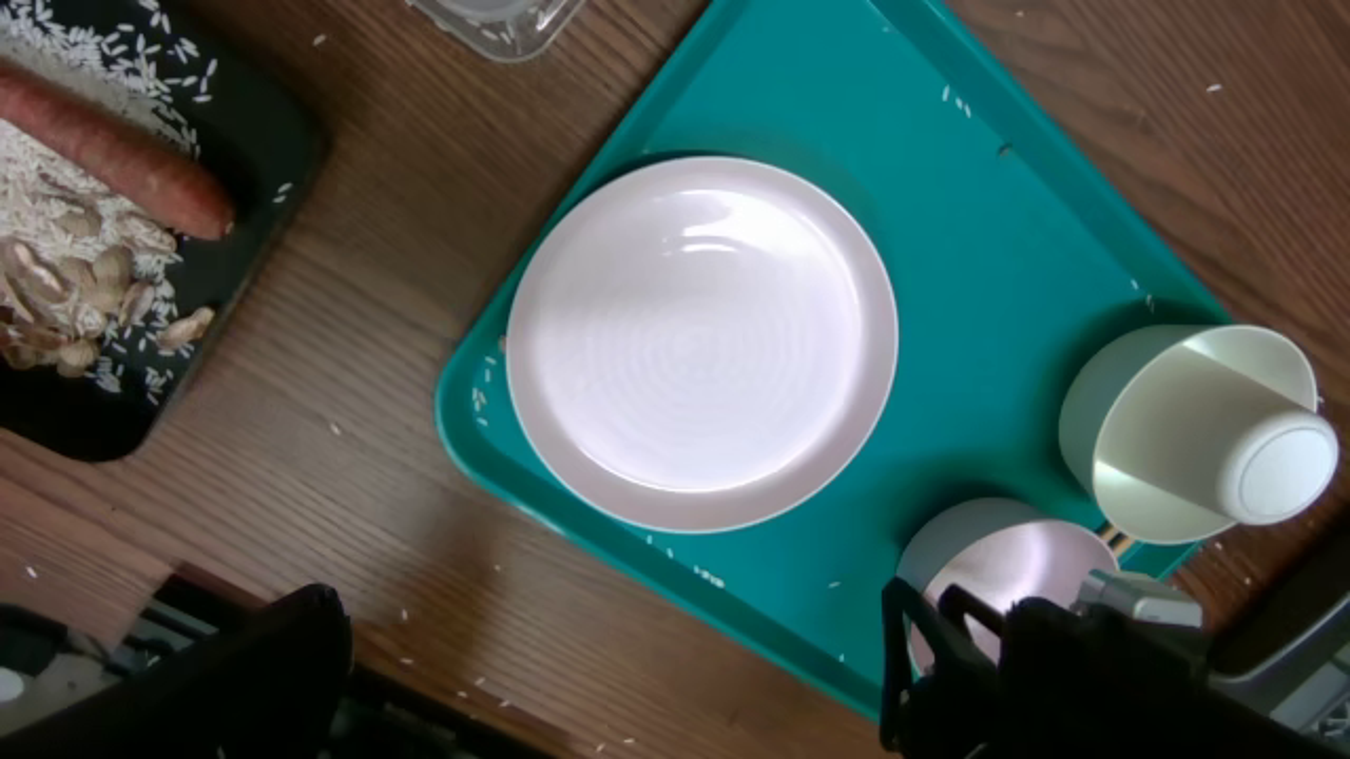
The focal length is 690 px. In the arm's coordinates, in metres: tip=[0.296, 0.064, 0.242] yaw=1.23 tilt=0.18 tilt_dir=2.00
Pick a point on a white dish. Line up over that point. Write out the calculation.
White dish: at (705, 327)
Spot straight below the gripper: (610, 286)
Offset right in the picture ≈ 0.046 m
Offset up in the picture ≈ -0.021 m
Picture right, in the arm's axes = (cos(yaw), sin(yaw)) = (cos(1.23), sin(1.23)) = (0.334, 0.942)
Picture up, in the arm's axes = (-sin(yaw), cos(yaw)) = (-0.942, 0.334)
Move = offset right × picture right + offset up × picture up = 0.046 × (0.334, 0.942) + (-0.021) × (-0.942, 0.334) = (0.035, 0.036) m
Target = tip + move = (0.296, 0.064) + (0.035, 0.036) = (0.331, 0.100) m
Distance to move = √(0.035² + 0.036²) = 0.050 m
Already lined up (within 0.02 m)? 0.050 ≥ 0.02, so no
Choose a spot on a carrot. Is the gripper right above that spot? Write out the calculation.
Carrot: at (123, 157)
Spot straight below the gripper: (610, 286)
Offset right in the picture ≈ -0.185 m
Offset up in the picture ≈ 0.058 m
Picture right, in the arm's axes = (cos(yaw), sin(yaw)) = (cos(1.23), sin(1.23)) = (0.334, 0.942)
Picture up, in the arm's axes = (-sin(yaw), cos(yaw)) = (-0.942, 0.334)
Move = offset right × picture right + offset up × picture up = -0.185 × (0.334, 0.942) + 0.058 × (-0.942, 0.334) = (-0.116, -0.155) m
Target = tip + move = (0.296, 0.064) + (-0.116, -0.155) = (0.180, -0.091) m
Distance to move = √((-0.116)² + (-0.155)²) = 0.194 m
Lined up (within 0.02 m)? 0.194 ≥ 0.02, so no
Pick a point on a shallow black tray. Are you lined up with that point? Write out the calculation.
Shallow black tray: at (260, 135)
Spot straight below the gripper: (610, 286)
Offset right in the picture ≈ -0.145 m
Offset up in the picture ≈ 0.067 m
Picture right, in the arm's axes = (cos(yaw), sin(yaw)) = (cos(1.23), sin(1.23)) = (0.334, 0.942)
Picture up, in the arm's axes = (-sin(yaw), cos(yaw)) = (-0.942, 0.334)
Move = offset right × picture right + offset up × picture up = -0.145 × (0.334, 0.942) + 0.067 × (-0.942, 0.334) = (-0.112, -0.114) m
Target = tip + move = (0.296, 0.064) + (-0.112, -0.114) = (0.184, -0.050) m
Distance to move = √((-0.112)² + (-0.114)²) = 0.160 m
Lined up (within 0.02 m)? 0.160 ≥ 0.02, so no
